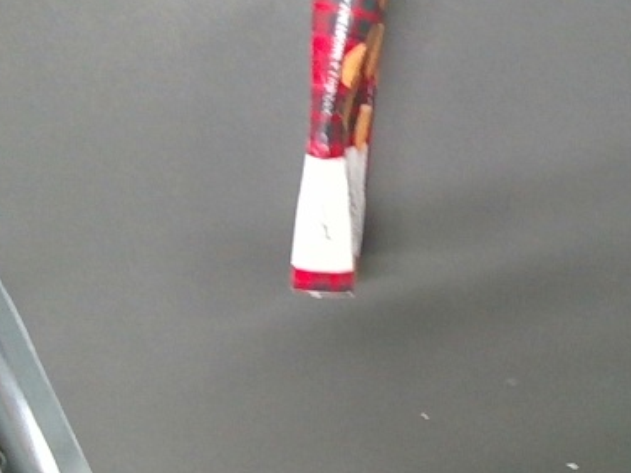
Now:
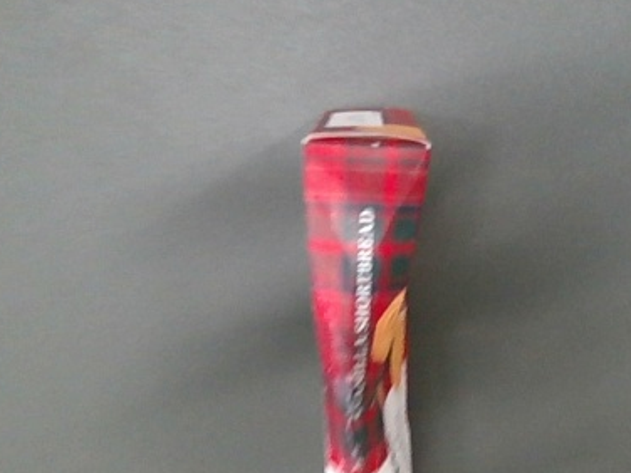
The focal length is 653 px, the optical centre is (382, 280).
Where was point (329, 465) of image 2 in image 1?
[308, 159]
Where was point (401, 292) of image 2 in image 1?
[364, 43]
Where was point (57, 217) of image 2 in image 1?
[149, 13]
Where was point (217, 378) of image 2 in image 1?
[239, 145]
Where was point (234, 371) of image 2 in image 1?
[251, 141]
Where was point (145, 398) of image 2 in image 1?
[188, 153]
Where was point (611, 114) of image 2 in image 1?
out of view
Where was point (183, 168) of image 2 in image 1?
out of view
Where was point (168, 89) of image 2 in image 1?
out of view
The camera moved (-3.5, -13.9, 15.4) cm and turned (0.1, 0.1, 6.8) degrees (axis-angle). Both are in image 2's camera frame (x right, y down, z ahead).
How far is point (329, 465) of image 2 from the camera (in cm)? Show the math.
Same point in image 1: (308, 159)
Lens distortion: small
With the camera's turn undone = (308, 159) rotated by (-0.1, -0.1, -6.8) degrees = (293, 170)
Parallax in y = 170 − 465 = -295 px
Pixels from centre = 170 − 280 = -110 px
Depth = (focal length × move down − pixels from centre × move ahead) ÷ parallax = (653 × (-13.9) − (-110) × 15.4) ÷ (-295) = (-9076.7 − (-1694)) ÷ (-295) = -7382.7 ÷ (-295) = 25.0 cm
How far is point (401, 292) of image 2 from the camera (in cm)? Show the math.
Same point in image 1: (364, 43)
Lens distortion: small
With the camera's turn undone = (364, 43) rotated by (-0.1, -0.1, -6.8) degrees = (335, 48)
Parallax in y = 48 − 292 = -244 px
Pixels from centre = 48 − 280 = -232 px
Depth = (focal length × move down − pixels from centre × move ahead) ÷ parallax = (653 × (-13.9) − (-232) × 15.4) ÷ (-244) = (-9076.7 − (-3572.8)) ÷ (-244) = -5503.9 ÷ (-244) = 22.6 cm
